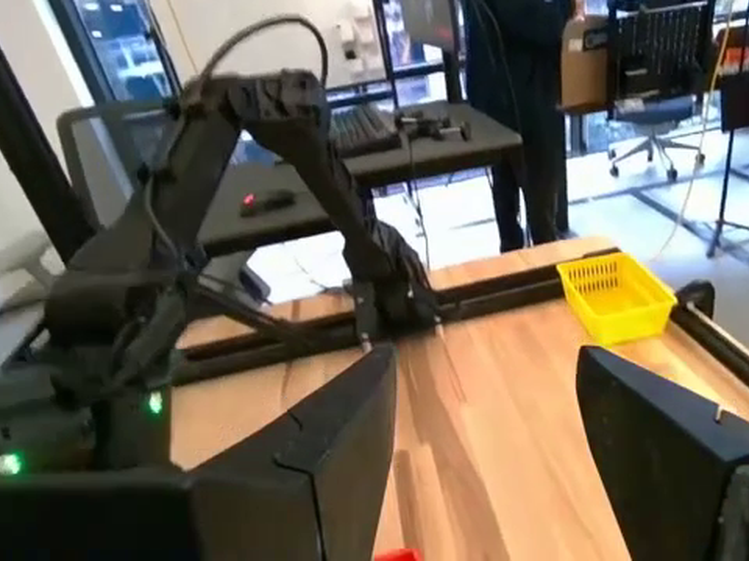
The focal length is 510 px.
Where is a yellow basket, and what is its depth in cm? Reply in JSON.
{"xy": [615, 295], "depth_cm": 75.6}
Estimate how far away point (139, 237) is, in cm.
34.2
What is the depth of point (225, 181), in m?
1.340
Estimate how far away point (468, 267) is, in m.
0.896
